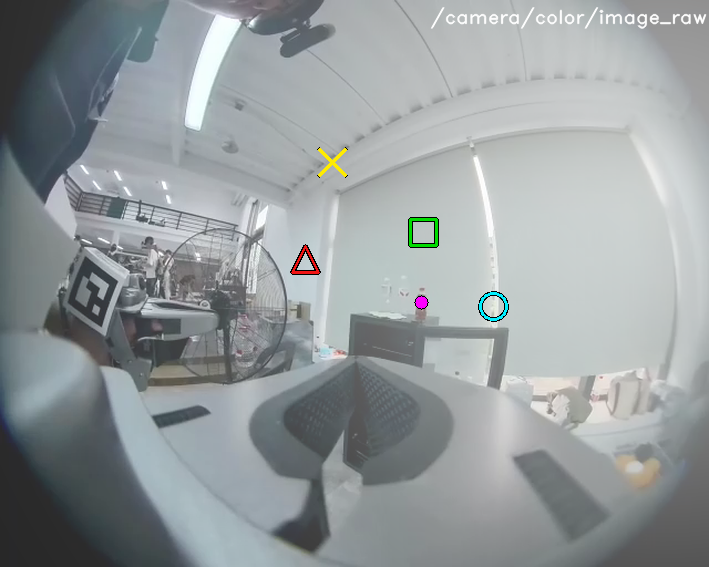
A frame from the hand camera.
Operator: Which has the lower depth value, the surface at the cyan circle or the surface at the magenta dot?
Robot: The surface at the magenta dot
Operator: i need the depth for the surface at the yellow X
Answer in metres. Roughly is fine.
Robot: 2.1 m
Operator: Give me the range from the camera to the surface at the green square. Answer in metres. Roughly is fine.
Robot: 1.5 m
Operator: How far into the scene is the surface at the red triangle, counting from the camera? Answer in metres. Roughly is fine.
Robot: 2.4 m
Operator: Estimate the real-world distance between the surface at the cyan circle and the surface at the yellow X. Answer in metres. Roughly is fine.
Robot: 2.5 m
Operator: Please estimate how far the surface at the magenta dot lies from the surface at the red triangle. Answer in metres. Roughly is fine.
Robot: 1.9 m
